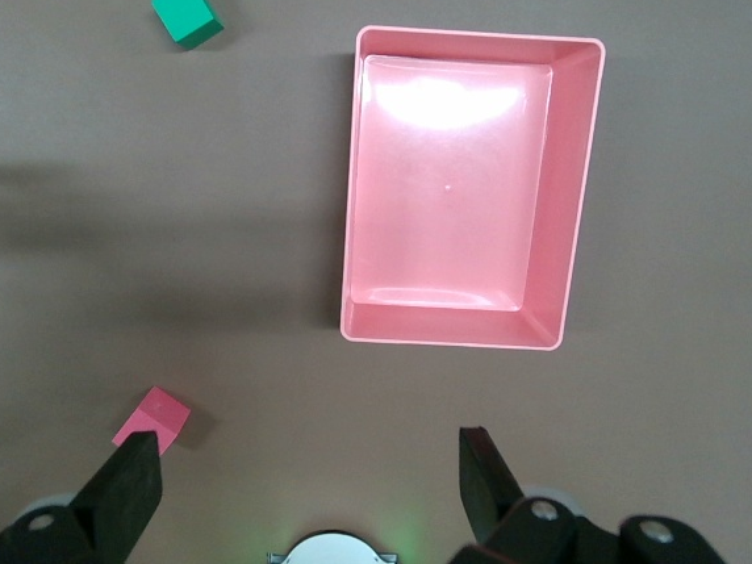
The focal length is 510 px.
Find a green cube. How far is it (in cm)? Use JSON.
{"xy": [189, 19], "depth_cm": 53.0}
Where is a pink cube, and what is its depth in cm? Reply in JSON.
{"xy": [161, 413], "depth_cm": 61.7}
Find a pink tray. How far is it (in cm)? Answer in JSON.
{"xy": [473, 124], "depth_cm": 59.7}
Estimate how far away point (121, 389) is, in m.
0.671
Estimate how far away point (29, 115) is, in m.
0.598
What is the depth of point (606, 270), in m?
0.634
